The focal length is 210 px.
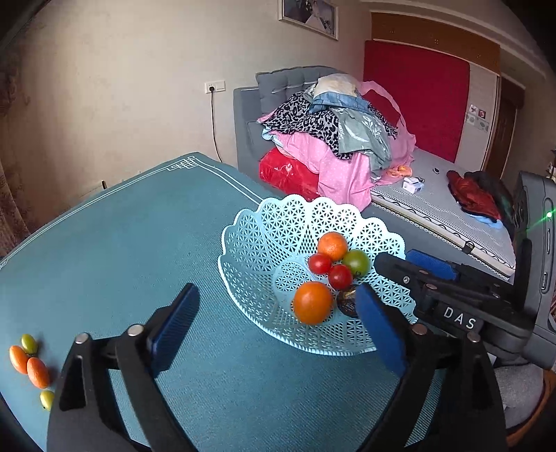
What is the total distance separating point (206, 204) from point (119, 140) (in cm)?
122.4

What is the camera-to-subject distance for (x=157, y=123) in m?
1.168

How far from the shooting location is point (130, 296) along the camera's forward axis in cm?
21.1

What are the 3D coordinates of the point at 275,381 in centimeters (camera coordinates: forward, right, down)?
(15.6, 0.0, 13.8)

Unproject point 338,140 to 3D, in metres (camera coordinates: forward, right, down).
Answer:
(1.089, 0.350, -0.490)

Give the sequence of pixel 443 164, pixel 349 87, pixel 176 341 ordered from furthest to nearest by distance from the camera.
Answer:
pixel 443 164
pixel 349 87
pixel 176 341

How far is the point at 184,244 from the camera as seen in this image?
284 millimetres

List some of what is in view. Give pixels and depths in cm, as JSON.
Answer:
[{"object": "dark wrinkled fruit", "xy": [347, 303], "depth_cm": 19.2}, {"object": "light blue lattice basket", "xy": [263, 243], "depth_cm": 25.5}]

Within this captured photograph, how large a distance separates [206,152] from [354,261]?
1.611 metres

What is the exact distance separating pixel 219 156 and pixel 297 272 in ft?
5.393

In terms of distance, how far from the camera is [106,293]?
206 millimetres

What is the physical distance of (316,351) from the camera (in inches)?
4.80

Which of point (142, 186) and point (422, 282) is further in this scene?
point (142, 186)

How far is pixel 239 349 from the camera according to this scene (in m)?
0.180

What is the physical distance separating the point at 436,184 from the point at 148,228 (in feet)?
5.503

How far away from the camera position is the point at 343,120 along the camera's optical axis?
1.053 metres

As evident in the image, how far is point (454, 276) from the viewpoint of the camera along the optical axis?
0.140m

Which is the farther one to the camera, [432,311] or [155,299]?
[155,299]
